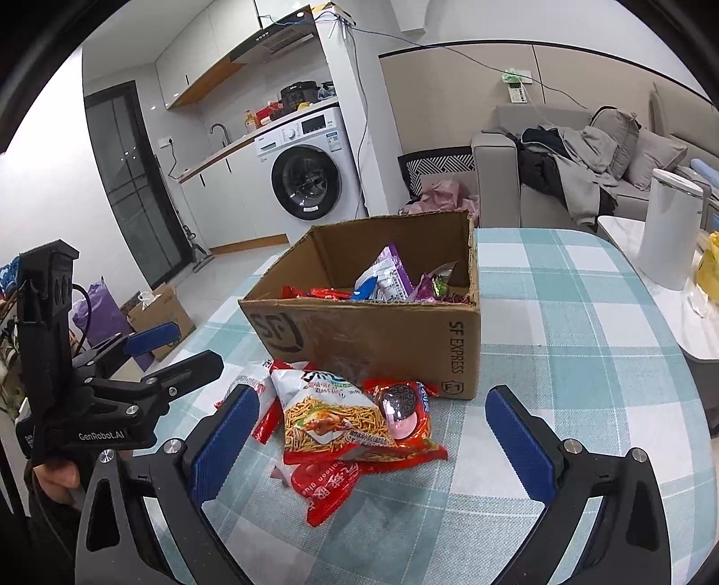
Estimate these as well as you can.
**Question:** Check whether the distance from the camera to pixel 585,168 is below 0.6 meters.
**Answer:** Nope

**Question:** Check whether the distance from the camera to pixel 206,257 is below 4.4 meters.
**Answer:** Yep

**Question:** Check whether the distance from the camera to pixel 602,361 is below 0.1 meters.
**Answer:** Nope

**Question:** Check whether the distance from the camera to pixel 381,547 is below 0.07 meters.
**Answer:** Nope

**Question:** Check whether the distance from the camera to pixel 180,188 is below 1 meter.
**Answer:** Nope

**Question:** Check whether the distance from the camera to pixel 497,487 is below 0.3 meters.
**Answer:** Yep

